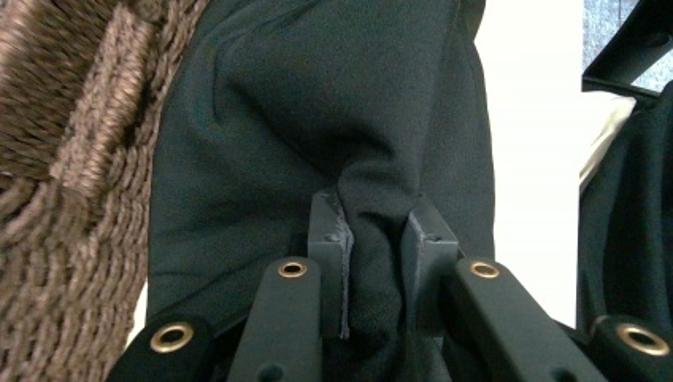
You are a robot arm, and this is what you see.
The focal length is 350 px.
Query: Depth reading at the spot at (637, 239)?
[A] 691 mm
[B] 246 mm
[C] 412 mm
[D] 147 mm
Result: B
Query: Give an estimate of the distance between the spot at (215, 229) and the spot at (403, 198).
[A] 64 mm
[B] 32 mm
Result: A
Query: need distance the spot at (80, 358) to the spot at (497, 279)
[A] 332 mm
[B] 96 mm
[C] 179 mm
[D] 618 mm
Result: C
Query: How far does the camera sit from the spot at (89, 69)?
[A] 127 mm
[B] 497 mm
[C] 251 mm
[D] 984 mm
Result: A
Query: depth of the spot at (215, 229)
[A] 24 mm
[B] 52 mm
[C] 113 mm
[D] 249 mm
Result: C
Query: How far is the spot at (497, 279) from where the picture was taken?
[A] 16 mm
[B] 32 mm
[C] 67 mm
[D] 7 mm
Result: C
